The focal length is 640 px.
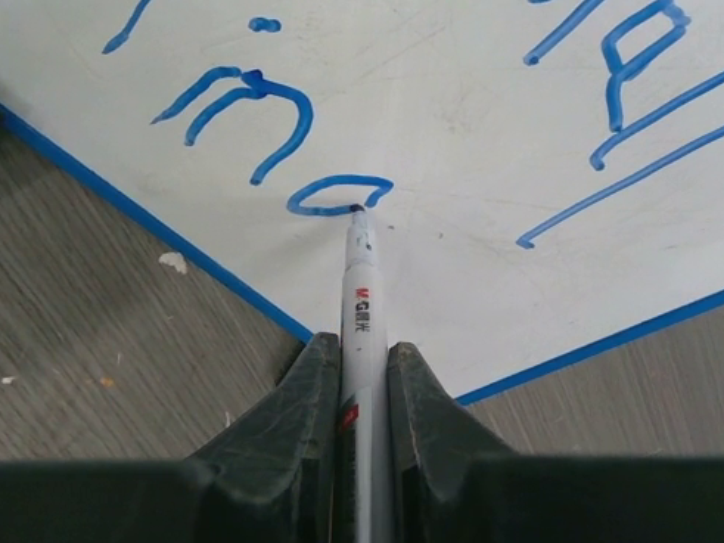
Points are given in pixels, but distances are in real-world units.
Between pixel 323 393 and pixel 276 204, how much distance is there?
9.1cm

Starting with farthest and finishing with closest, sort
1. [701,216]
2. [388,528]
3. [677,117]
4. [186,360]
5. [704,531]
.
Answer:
[186,360] → [701,216] → [677,117] → [388,528] → [704,531]

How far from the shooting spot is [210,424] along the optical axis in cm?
24.0

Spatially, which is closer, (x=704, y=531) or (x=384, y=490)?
(x=704, y=531)

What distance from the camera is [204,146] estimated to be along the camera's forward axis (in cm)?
17.4

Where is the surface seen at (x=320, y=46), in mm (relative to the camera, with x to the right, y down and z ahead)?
(-10, -53, 151)

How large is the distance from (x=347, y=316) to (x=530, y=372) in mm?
116

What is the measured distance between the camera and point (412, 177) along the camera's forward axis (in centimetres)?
17.6

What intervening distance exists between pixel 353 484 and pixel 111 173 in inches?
4.83

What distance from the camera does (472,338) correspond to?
22.3 centimetres

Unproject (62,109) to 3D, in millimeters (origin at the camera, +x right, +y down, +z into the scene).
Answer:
(-78, -42, 169)

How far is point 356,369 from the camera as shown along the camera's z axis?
127 millimetres

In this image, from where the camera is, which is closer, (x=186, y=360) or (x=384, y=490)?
(x=384, y=490)

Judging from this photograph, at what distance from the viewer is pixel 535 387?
13.41 inches

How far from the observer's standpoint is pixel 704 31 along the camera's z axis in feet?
0.459

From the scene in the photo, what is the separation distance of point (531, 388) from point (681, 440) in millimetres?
168

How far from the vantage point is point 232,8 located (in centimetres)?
14.6

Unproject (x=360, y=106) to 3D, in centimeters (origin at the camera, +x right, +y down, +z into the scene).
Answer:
(0.0, -4.1, 16.1)

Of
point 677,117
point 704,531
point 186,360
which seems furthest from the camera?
point 186,360

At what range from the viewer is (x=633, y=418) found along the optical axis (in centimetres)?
39.7

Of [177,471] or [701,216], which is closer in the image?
[177,471]

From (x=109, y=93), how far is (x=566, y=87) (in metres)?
0.115
